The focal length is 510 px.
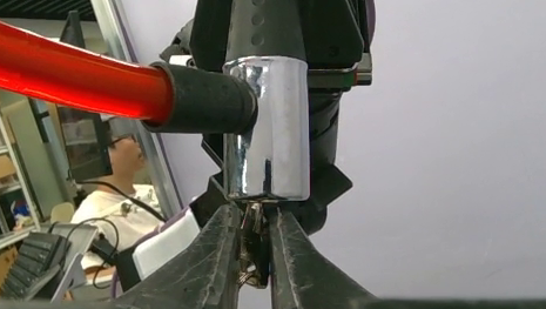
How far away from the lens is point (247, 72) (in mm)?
138

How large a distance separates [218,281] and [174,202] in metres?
0.676

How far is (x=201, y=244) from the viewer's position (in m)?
0.110

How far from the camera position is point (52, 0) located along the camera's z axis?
4.140 m

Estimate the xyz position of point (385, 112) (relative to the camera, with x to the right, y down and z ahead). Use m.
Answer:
(0.142, -0.053, 0.644)

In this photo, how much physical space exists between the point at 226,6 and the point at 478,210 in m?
0.552

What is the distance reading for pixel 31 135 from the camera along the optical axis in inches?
159.00

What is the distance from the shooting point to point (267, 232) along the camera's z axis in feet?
0.445

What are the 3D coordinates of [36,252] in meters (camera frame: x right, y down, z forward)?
(-0.363, 0.150, 0.769)

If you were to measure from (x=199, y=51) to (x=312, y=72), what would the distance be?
42mm

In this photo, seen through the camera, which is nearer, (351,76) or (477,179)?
(351,76)

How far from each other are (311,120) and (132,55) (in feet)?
1.832

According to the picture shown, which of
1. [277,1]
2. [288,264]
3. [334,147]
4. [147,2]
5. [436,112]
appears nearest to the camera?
[288,264]

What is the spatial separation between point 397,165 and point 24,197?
3972 millimetres

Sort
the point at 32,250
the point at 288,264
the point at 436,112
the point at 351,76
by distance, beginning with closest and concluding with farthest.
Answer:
the point at 288,264 < the point at 351,76 < the point at 436,112 < the point at 32,250

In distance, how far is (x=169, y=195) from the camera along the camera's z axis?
0.749m

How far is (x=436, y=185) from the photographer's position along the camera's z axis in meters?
0.642

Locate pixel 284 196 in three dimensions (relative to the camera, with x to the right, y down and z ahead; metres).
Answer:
(0.003, 0.011, 0.137)

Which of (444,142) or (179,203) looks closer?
(444,142)

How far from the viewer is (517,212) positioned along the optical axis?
2.014ft

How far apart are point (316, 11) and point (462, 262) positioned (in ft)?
1.872

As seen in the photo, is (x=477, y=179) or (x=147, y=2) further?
(x=147, y=2)

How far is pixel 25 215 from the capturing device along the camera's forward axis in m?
3.977
